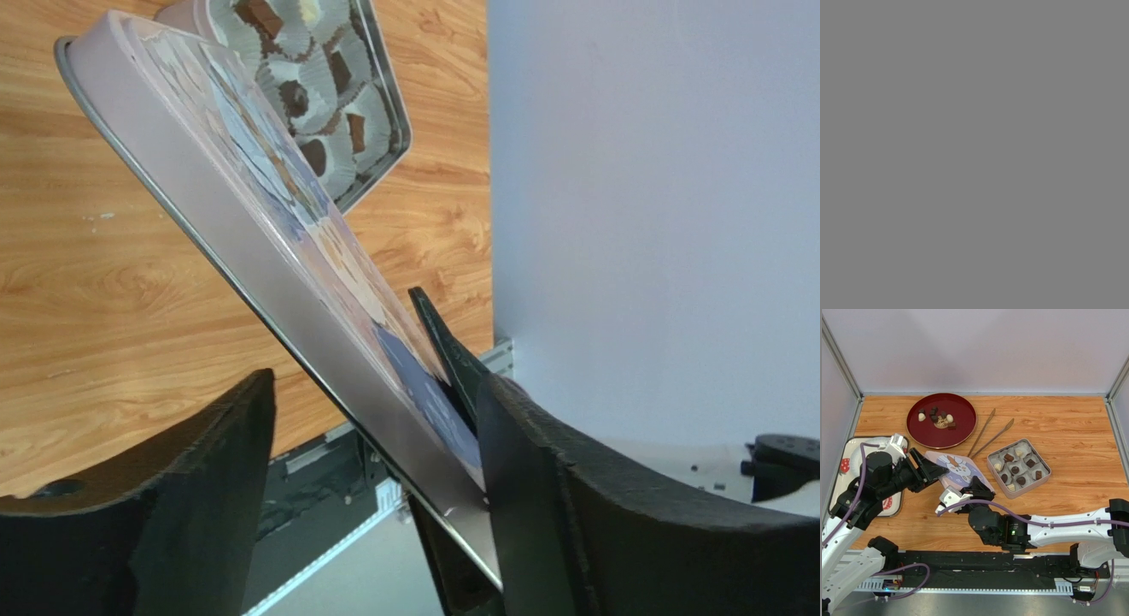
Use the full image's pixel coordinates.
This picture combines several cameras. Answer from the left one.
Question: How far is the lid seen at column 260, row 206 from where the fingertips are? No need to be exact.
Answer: Estimated at 56 mm.

